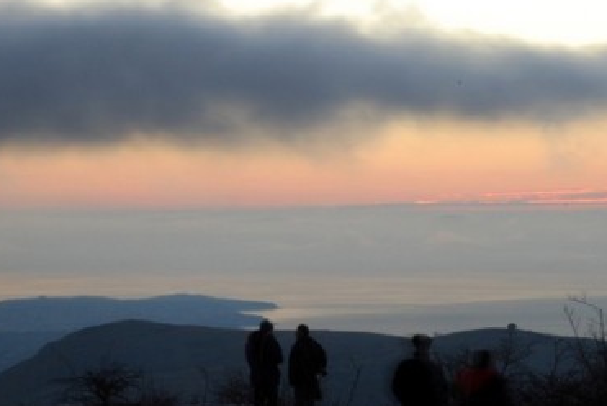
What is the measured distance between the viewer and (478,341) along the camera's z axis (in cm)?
3622

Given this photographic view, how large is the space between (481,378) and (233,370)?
15468 millimetres

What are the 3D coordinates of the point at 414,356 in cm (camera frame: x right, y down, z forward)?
(142, 196, 1888)

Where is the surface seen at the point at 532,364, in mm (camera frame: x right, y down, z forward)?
(4510, 3179, 29144)

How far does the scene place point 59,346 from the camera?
2763 inches

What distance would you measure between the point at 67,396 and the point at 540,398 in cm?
1441

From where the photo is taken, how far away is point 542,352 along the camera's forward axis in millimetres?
32662

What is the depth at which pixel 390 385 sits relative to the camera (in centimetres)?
1889

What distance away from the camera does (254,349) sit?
23.0 meters

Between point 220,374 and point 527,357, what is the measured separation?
31.3 ft

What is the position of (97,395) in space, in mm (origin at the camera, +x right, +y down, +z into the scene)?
(-4203, 3923, 29787)

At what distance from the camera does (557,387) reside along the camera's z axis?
70.7 ft

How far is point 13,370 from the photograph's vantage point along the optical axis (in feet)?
238

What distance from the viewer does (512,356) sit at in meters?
29.9

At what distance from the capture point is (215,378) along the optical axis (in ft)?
120

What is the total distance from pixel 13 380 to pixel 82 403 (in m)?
41.4

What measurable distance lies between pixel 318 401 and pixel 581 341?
4391 mm
